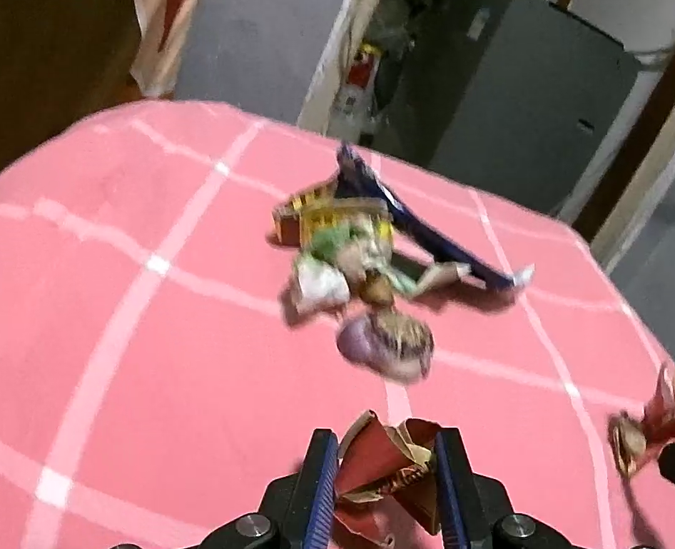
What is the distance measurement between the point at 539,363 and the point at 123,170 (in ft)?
0.800

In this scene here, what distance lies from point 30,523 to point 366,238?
16.5 cm

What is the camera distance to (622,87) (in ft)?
3.300

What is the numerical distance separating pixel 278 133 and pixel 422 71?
1.139 meters

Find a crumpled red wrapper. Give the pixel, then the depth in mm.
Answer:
(390, 475), 110 mm

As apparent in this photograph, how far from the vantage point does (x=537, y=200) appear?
3.975 feet

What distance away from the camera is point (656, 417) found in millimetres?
168

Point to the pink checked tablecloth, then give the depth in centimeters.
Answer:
(93, 349), 13.1 centimeters

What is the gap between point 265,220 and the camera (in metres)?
0.236

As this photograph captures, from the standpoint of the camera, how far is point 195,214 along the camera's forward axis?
21.2cm

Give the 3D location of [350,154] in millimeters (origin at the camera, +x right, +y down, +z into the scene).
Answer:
(6, -66, 234)

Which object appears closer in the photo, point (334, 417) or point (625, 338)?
point (334, 417)

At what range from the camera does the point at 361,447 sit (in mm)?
117

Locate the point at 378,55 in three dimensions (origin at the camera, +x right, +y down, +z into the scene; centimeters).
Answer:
(13.3, -82.7, 149.6)

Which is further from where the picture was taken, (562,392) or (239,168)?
(239,168)

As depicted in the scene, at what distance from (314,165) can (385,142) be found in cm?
123.4

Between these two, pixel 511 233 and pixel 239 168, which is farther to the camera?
pixel 511 233

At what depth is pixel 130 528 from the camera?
0.096 meters

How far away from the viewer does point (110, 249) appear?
165 mm
